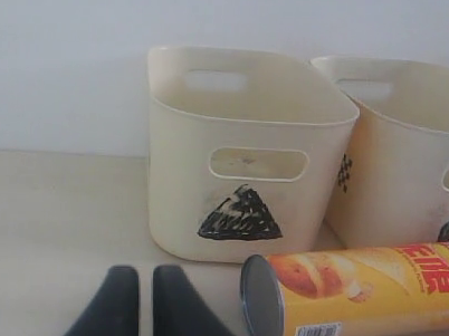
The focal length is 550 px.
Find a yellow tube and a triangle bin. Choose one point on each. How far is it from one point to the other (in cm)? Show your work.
Yellow tube: pixel (374, 290), depth ≈ 39.0 cm
Triangle bin: pixel (240, 147), depth ≈ 43.4 cm
Gap in the image plane ≈ 13.5 cm
Depth gap = 43.4 - 39.0 = 4.4 cm
Total distance = √(gap in the image plane² + depth gap²) = √(13.5² + 4.4²) = 14.2 cm
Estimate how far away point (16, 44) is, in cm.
63.2
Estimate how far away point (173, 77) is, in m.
0.64
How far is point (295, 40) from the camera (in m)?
0.64
